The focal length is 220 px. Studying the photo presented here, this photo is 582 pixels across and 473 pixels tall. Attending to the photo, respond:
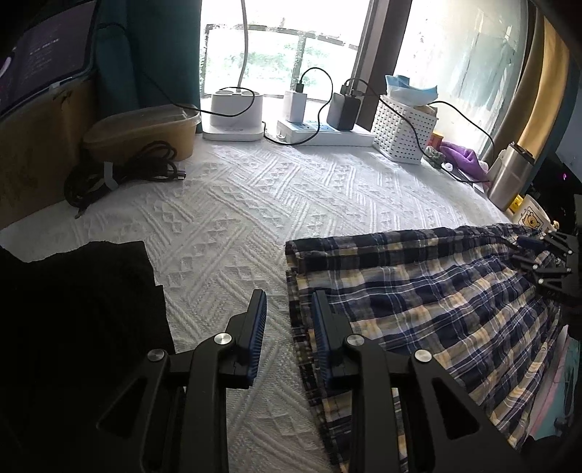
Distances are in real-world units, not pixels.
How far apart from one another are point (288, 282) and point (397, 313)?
8.4 cm

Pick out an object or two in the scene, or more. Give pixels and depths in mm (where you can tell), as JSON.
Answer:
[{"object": "pants", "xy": [418, 302], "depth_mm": 151}, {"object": "black garment", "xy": [80, 309]}, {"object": "white bedspread", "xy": [226, 204], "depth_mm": 213}]

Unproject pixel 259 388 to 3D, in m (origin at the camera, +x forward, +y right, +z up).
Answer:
(0.108, -0.017, -0.085)

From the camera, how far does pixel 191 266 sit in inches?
6.18

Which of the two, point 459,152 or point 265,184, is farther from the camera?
point 459,152

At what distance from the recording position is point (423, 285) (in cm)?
16.2

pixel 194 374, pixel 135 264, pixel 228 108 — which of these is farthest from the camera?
pixel 228 108

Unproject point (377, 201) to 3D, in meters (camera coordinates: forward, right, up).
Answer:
(0.265, 0.112, 0.050)

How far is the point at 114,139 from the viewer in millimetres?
180

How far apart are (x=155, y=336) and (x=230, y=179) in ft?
0.612

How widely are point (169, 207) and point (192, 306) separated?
0.111m

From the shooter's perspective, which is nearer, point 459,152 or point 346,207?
point 346,207

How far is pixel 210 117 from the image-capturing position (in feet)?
1.089

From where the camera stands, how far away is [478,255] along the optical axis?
0.638 feet

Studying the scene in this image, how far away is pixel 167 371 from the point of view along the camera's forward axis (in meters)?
0.061

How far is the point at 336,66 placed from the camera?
5.171 ft

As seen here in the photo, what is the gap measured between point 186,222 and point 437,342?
0.760 feet

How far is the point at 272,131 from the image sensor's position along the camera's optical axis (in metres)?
0.371
